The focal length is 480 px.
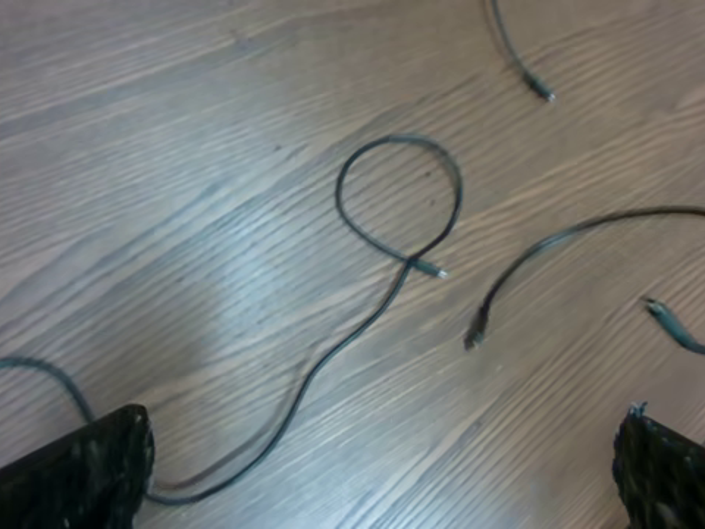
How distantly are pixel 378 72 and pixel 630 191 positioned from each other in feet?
1.020

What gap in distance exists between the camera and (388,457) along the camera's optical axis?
409 millimetres

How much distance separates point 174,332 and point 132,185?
11.4 cm

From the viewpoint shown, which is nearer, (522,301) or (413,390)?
(413,390)

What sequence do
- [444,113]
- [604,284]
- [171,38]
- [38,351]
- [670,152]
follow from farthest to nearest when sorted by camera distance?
[670,152]
[604,284]
[444,113]
[171,38]
[38,351]

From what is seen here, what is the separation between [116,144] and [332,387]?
251 mm

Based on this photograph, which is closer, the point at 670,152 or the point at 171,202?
the point at 171,202

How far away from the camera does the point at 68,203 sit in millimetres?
358

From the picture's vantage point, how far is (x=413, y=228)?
43.2 centimetres

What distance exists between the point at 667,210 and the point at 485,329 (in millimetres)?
280

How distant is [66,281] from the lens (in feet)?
1.163

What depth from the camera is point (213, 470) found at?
14.60 inches

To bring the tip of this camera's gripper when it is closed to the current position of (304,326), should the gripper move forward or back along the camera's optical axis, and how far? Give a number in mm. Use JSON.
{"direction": "forward", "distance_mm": 303}

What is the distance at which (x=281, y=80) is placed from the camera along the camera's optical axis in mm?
408

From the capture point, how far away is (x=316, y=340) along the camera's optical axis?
40.0 centimetres

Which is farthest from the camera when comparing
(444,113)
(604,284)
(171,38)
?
(604,284)

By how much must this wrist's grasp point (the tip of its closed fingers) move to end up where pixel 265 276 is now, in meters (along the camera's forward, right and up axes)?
(0.298, -0.076, 0.024)

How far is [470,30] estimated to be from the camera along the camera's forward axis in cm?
46.4

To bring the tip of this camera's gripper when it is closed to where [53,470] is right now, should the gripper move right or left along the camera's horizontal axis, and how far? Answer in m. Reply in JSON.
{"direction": "left", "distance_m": 0.050}

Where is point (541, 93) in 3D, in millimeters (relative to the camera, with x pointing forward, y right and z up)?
(481, 197, 178)

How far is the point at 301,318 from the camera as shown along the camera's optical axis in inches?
15.66

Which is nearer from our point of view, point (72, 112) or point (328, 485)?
point (72, 112)

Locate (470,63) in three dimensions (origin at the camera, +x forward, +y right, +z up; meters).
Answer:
(0.461, 0.117, 0.197)

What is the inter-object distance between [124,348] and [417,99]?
32.4 centimetres

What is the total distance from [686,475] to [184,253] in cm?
35.9

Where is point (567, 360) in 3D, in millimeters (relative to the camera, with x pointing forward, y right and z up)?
(467, 218, -98)

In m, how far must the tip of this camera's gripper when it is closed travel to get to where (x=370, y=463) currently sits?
0.338
